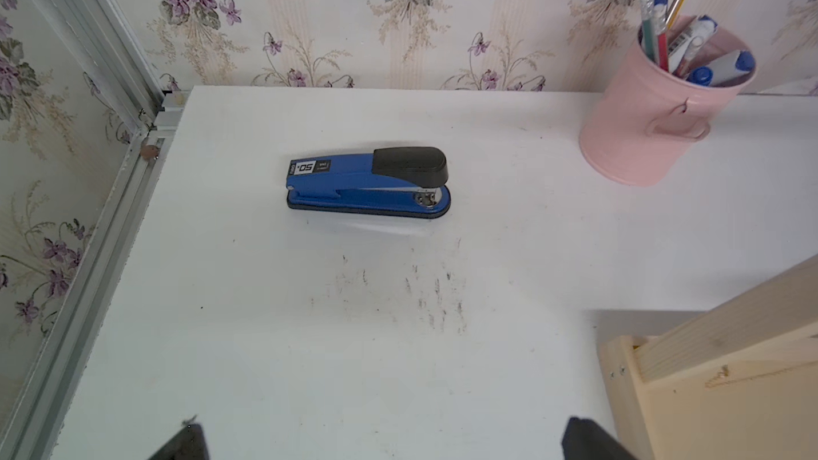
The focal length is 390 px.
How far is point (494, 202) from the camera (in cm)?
37.5
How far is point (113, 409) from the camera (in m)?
0.284
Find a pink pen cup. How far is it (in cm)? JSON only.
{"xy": [655, 113], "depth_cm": 31.9}
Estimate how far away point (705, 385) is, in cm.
28.7
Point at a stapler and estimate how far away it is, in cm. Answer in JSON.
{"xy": [392, 179], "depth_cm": 33.4}
